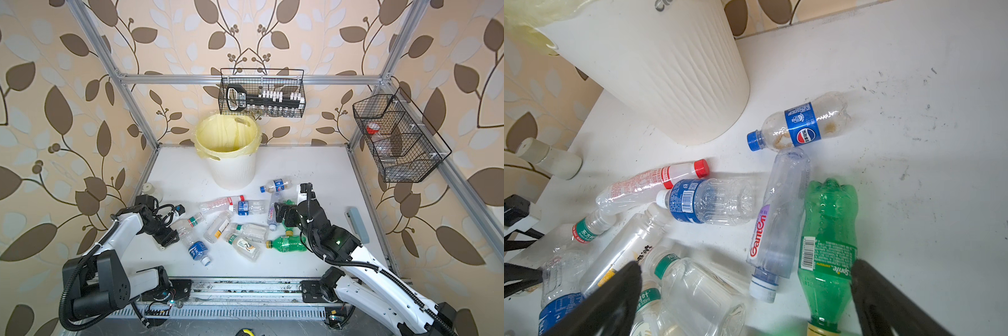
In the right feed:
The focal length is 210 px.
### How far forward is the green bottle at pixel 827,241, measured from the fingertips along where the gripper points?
0.095 m.

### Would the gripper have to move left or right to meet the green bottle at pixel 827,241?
Right.

